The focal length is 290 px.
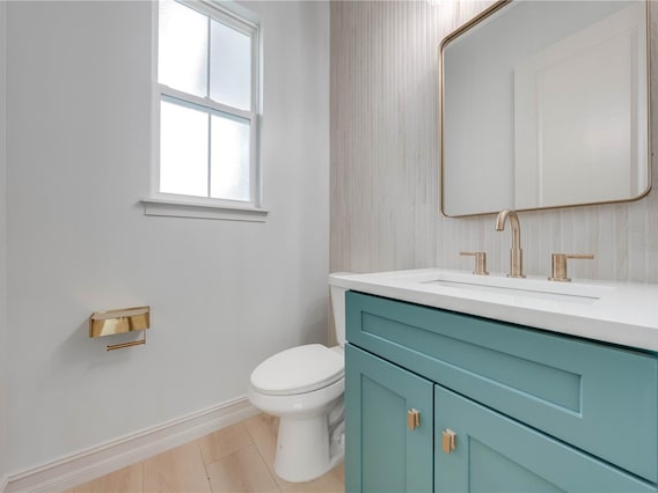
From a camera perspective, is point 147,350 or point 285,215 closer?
point 147,350

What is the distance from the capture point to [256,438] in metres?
1.44

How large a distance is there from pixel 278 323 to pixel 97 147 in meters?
1.23

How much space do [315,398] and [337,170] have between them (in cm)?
134

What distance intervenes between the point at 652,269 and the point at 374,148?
1176 millimetres

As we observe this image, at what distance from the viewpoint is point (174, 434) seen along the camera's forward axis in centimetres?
134

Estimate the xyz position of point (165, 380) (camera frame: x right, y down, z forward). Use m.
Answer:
(-0.78, 0.63, 1.32)

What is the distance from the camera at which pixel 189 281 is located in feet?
4.58

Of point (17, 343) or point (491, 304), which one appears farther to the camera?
point (17, 343)

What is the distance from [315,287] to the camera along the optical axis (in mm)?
1900

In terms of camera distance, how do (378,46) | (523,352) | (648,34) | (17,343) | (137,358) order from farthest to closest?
1. (378,46)
2. (137,358)
3. (17,343)
4. (648,34)
5. (523,352)

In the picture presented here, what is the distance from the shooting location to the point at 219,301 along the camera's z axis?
58.8 inches

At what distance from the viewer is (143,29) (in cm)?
125

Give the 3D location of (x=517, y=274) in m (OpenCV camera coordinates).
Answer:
(0.60, 0.09, 0.97)

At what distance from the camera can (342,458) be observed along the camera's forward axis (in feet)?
4.25

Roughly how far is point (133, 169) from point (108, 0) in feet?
2.29

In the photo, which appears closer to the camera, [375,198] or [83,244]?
[83,244]

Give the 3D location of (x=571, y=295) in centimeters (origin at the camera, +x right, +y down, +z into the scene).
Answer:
(67, 14, 84)

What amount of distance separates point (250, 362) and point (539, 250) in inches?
57.0

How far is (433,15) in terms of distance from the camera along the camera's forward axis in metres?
1.33

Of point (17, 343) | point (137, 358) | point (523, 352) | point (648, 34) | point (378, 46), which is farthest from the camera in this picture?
point (378, 46)

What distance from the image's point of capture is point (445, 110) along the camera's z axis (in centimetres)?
128

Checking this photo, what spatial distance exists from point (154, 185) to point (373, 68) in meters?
1.32
